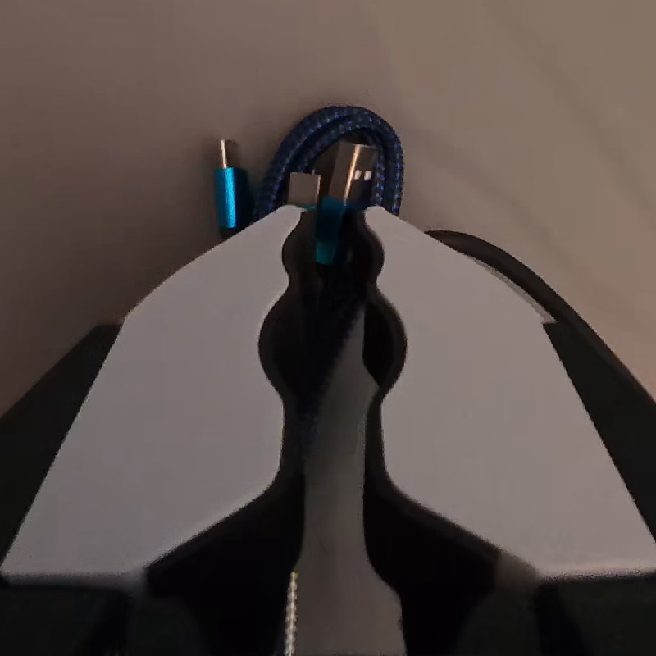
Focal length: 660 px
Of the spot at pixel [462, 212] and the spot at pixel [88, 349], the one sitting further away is the spot at pixel [462, 212].
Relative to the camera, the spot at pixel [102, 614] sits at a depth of seven centimetres.
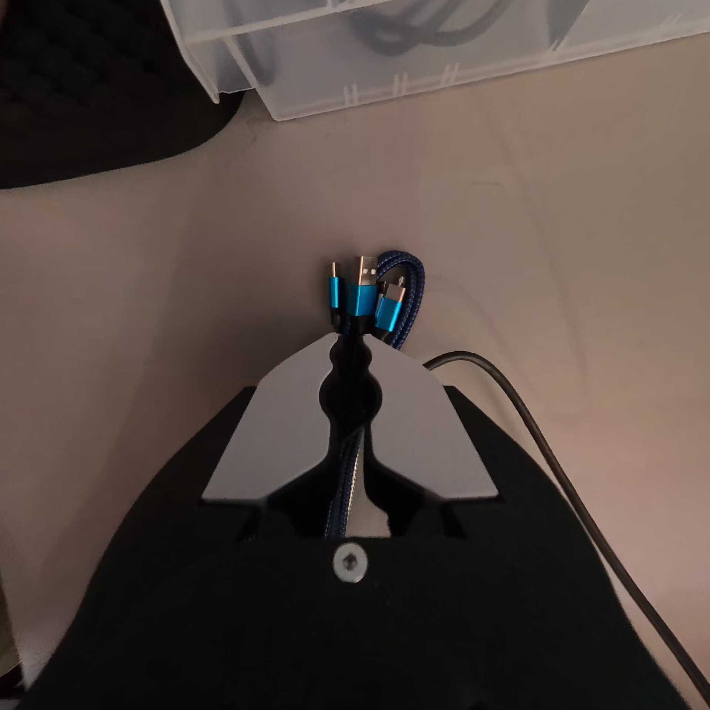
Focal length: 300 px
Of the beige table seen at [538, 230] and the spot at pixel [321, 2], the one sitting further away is the beige table seen at [538, 230].
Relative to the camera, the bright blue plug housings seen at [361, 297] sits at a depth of fourteen centimetres.
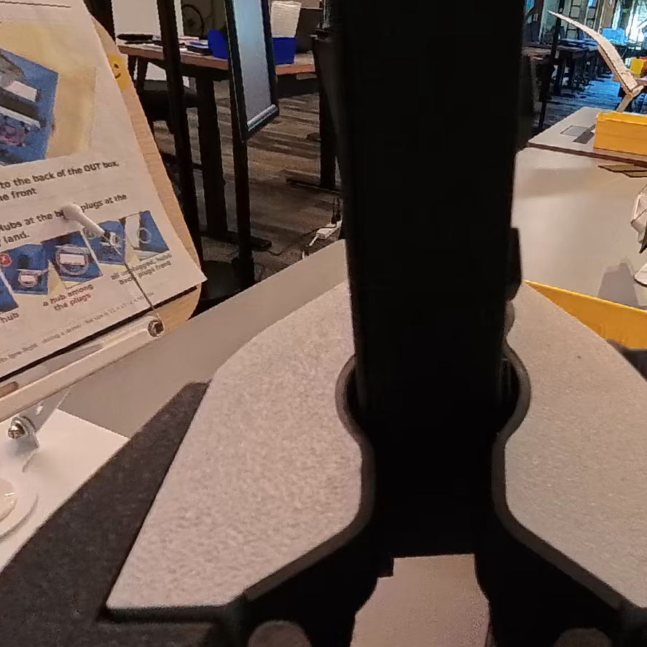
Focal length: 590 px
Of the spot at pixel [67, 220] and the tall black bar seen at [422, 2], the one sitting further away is the spot at pixel [67, 220].
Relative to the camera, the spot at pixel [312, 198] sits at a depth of three hundred fifty-eight centimetres.
